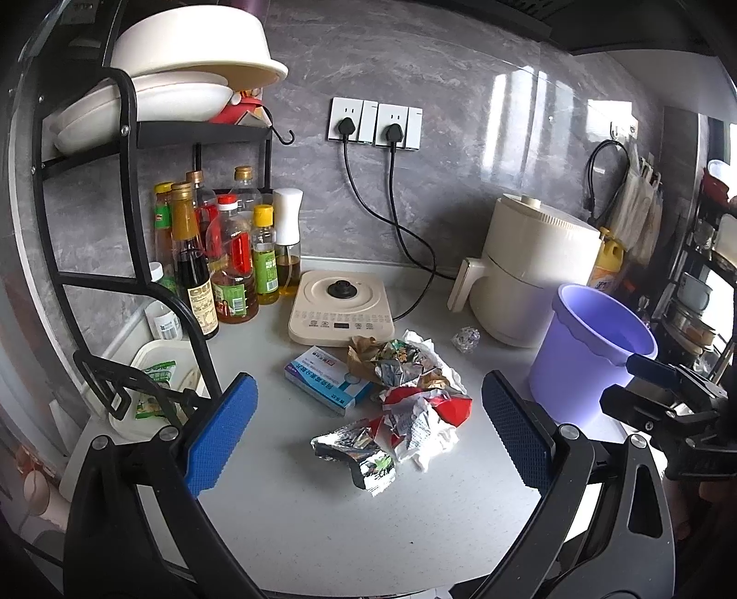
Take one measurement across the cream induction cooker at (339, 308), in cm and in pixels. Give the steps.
Real size ≈ 17.3 cm
Edge pixels: (292, 307), (390, 311)
Apparent size = √((390 - 292)² + (311 - 307)²) = 98 px
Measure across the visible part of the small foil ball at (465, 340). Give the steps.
Real size ≈ 4.7 cm
Edge pixels: (457, 349), (477, 329)
Apparent size = √((477 - 457)² + (349 - 329)²) = 28 px
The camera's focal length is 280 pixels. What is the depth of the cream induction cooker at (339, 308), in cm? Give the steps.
Depth = focal length · real size / apparent size = 280 · 17.3 / 98 = 49.4 cm
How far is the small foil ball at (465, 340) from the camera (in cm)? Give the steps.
Depth = focal length · real size / apparent size = 280 · 4.7 / 28 = 47.0 cm
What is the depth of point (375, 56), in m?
0.397
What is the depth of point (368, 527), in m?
0.210
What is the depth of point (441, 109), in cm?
46.1
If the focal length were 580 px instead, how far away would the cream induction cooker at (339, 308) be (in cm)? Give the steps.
Depth = focal length · real size / apparent size = 580 · 17.3 / 98 = 102.4 cm
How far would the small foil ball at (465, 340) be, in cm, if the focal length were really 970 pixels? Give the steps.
Depth = focal length · real size / apparent size = 970 · 4.7 / 28 = 162.8 cm
